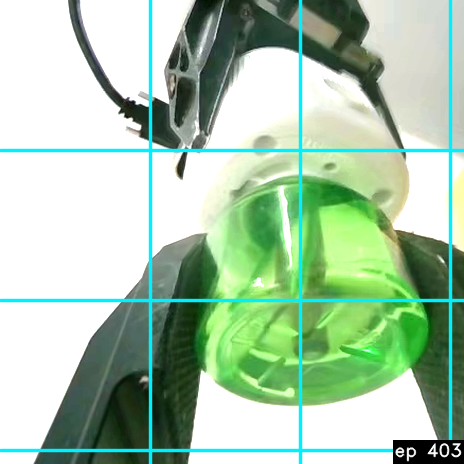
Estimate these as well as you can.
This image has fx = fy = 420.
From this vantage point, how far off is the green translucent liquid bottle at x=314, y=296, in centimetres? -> 7.3 cm
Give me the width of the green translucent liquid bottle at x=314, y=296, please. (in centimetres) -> 3.5 cm
